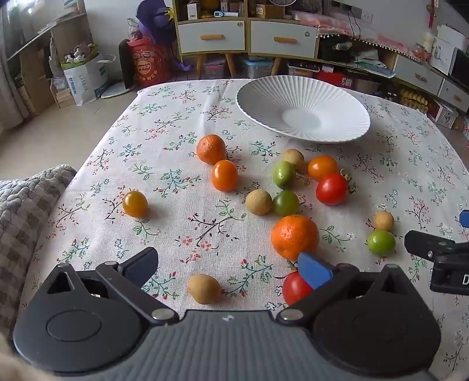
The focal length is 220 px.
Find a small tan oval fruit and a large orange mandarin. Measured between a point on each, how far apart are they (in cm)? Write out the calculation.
Small tan oval fruit: at (204, 288), depth ≈ 16.0 cm
Large orange mandarin: at (294, 236), depth ≈ 16.9 cm
Gap across the image ≈ 8.1 cm
Depth gap = 16.9 − 16.0 = 0.9 cm
Distance = √(gap across the image² + depth gap²) = √(8.1² + 0.9²) = 8.1 cm
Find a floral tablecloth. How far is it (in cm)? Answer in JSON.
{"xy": [182, 123], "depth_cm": 33.4}
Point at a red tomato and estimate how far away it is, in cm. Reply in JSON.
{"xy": [295, 288], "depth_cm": 15.0}
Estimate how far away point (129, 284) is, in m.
0.077
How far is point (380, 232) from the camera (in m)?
0.180
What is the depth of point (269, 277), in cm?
18.4
